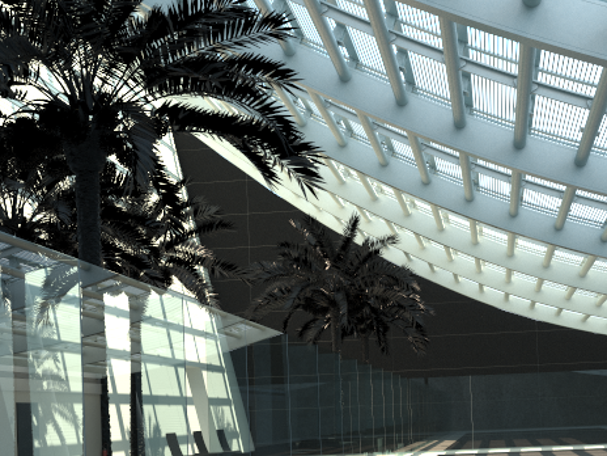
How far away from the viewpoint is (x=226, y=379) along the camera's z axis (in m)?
13.1

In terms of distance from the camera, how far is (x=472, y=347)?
4143cm

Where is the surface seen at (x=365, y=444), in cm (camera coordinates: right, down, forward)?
(143, 501, 2605)

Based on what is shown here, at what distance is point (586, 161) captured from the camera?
666 inches

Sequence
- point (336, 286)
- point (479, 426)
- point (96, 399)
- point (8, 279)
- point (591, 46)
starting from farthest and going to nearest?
point (479, 426) → point (336, 286) → point (591, 46) → point (96, 399) → point (8, 279)

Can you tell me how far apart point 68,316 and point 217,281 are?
3506 cm

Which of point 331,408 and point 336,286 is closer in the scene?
point 331,408

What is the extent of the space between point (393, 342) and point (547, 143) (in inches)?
997

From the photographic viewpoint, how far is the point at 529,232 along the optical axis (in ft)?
75.8

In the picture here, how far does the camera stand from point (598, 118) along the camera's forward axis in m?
14.4

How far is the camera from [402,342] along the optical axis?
137ft

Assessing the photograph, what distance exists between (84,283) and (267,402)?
6841mm

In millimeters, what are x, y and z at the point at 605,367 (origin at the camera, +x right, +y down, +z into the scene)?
(10944, 5024, 40498)

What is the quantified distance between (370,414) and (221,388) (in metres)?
15.1

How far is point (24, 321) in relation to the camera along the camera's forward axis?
7676 mm

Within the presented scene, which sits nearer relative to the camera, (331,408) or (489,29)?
(489,29)

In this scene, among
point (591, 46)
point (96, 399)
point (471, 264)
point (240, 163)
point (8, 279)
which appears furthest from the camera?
point (240, 163)

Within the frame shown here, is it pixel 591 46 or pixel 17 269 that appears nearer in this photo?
pixel 17 269

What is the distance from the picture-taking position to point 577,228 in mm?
22962

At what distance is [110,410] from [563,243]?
15.4 meters

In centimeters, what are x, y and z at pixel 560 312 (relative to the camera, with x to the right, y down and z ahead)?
(895, 292, 3917)

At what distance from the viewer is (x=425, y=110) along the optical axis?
1764 centimetres

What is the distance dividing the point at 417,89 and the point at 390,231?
18.2m
